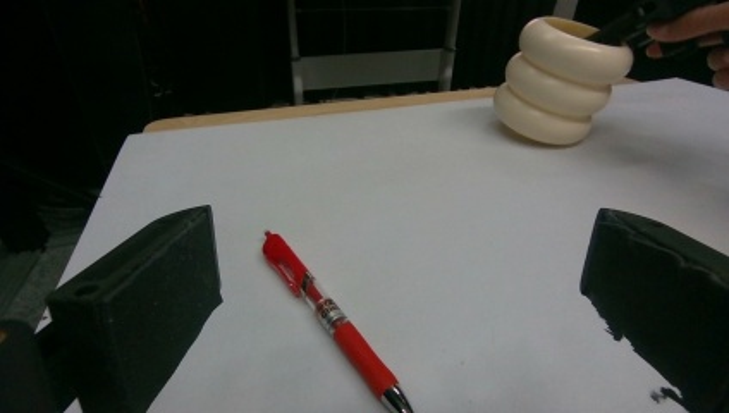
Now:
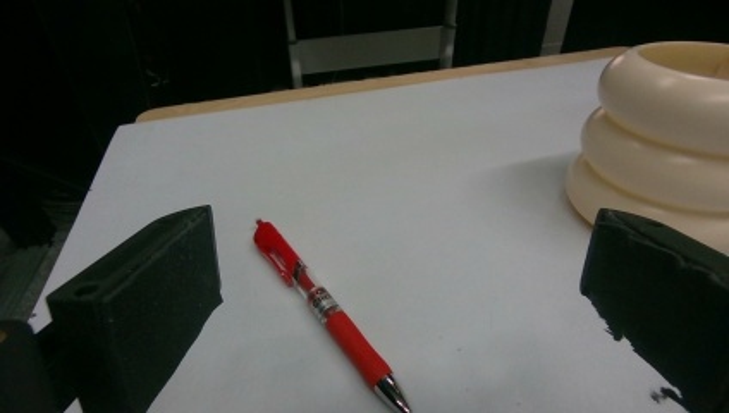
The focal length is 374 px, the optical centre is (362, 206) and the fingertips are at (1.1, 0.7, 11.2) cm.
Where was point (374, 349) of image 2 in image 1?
[381, 360]
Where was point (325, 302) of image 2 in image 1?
[333, 312]
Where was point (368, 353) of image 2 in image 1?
[375, 364]
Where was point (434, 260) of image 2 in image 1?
[437, 275]
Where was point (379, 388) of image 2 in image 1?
[386, 397]
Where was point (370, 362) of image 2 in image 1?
[377, 372]
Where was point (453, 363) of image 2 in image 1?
[456, 376]
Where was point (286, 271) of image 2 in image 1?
[294, 282]
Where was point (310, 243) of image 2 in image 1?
[315, 254]
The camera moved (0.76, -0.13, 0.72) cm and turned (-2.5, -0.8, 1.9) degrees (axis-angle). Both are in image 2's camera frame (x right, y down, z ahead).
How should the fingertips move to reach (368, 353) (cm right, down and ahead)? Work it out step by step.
In image 1: (375, 364)
Lens distortion: small
With the camera's turn undone = (375, 364) rotated by (2.5, 0.8, -1.9) degrees = (385, 345)
Shift in x = 385 − 368 = 17 px
Pixels from centre = 385 − 362 = 23 px
Depth = (focal length × move right − pixels from centre × move ahead) / shift = (374 × 0.76 − 23 × 0.72) / 17 = (284.24 − 16.56) / 17 = 267.68 / 17 = 15.7 cm
Right of the camera = (x − centre x) × depth / focal length = (368 − 362) × 15.7 / 374 = 0.3 cm
Down from the camera = (y − centre y) × depth / focal length = (353 − 206) × 15.7 / 374 = 6.2 cm
From the fingertips = (right, down, depth) − fingertips = (0.3, 6.2, 15.7) − (1.1, 0.7, 11.2) = (-0.8, 5.5, 4.5) cm
Between the fingers? no
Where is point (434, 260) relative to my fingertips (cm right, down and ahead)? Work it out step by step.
In image 1: (437, 275)
Lens distortion: small
With the camera's turn undone = (437, 275) rotated by (2.5, 0.8, -1.9) degrees = (444, 256)
Shift in x = 444 − 434 = 10 px
Pixels from centre = 444 − 362 = 82 px
Depth = (focal length × move right − pixels from centre × move ahead) / shift = (374 × 0.76 − 82 × 0.72) / 10 = (284.24 − 59.04) / 10 = 225.2 / 10 = 22.5 cm
Right of the camera = (x − centre x) × depth / focal length = (434 − 362) × 22.5 / 374 = 4.3 cm
Down from the camera = (y − centre y) × depth / focal length = (260 − 206) × 22.5 / 374 = 3.2 cm
From the fingertips = (right, down, depth) − fingertips = (4.3, 3.2, 22.5) − (1.1, 0.7, 11.2) = (3.2, 2.5, 11.3) cm
Between the fingers? no
